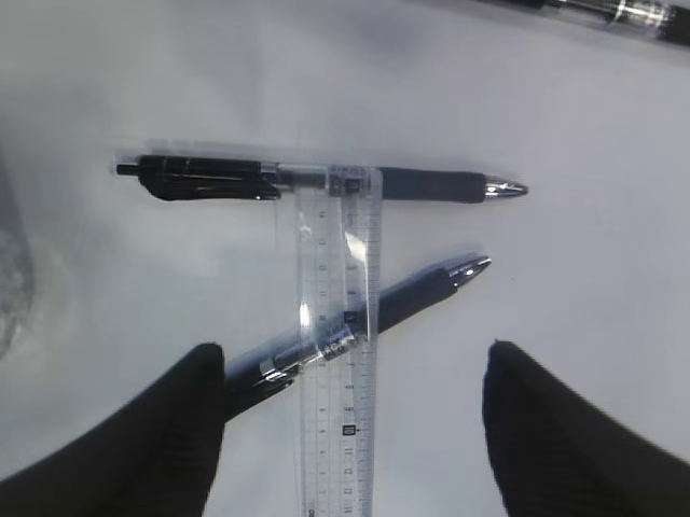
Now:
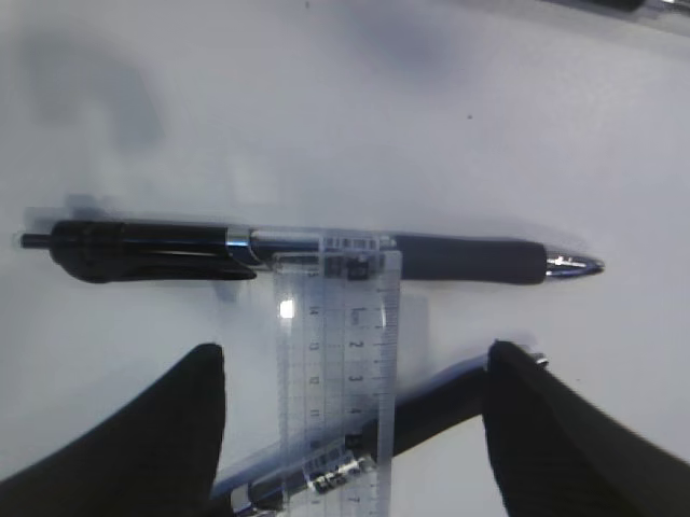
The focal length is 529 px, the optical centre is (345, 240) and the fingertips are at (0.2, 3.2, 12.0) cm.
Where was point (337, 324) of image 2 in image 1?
[339, 232]
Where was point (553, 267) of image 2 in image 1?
[492, 190]
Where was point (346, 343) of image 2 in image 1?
[345, 245]
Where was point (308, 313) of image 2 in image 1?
[318, 222]
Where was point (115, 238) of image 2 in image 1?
[183, 167]
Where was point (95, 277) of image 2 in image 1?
[167, 196]
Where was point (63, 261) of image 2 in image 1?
[146, 184]
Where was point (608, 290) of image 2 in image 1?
[532, 207]
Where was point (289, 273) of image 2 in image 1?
[304, 193]
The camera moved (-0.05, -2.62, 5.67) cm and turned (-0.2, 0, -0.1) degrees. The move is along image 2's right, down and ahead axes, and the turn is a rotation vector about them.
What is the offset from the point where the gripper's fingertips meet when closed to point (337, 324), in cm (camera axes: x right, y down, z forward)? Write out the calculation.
Same point in image 1: (339, 232)
Lens distortion: small
Without the rotation = (339, 232) rotated by (0.2, 0, 0.1) degrees = (339, 230)
Parallax in y = 230 - 324 = -94 px
Pixels from centre = 230 - 240 = -10 px
Depth = (focal length × move down - pixels from centre × move ahead) / parallax = (529 × (-2.62) - (-10) × 5.67) / (-94) = (-1385.98 - (-56.7)) / (-94) = -1329.28 / (-94) = 14.1 cm
Right of the camera = (x - centre x) × depth / focal length = (337 - 345) × 14.1 / 529 = -0.2 cm
Down from the camera = (y - centre y) × depth / focal length = (324 - 240) × 14.1 / 529 = 2.2 cm
Offset = (right, down, depth) - fingertips = (-0.2, 2.2, 14.1) - (0.2, 3.2, 12.0) = (-0.4, -1.0, 2.1) cm
Between the fingers? no
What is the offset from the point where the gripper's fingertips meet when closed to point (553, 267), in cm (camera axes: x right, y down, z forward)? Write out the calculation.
Same point in image 1: (492, 190)
Lens distortion: small
Without the rotation = (492, 190) rotated by (0.2, 0, 0.1) degrees = (492, 188)
Parallax in y = 188 - 267 = -79 px
Pixels from centre = 188 - 240 = -52 px
Depth = (focal length × move down - pixels from centre × move ahead) / parallax = (529 × (-2.62) - (-52) × 5.67) / (-79) = (-1385.98 - (-294.84)) / (-79) = -1091.14 / (-79) = 13.8 cm
Right of the camera = (x - centre x) × depth / focal length = (553 - 345) × 13.8 / 529 = 5.4 cm
Down from the camera = (y - centre y) × depth / focal length = (267 - 240) × 13.8 / 529 = 0.7 cm
Offset = (right, down, depth) - fingertips = (5.4, 0.7, 13.8) - (0.2, 3.2, 12.0) = (5.2, -2.5, 1.8) cm
Between the fingers? no
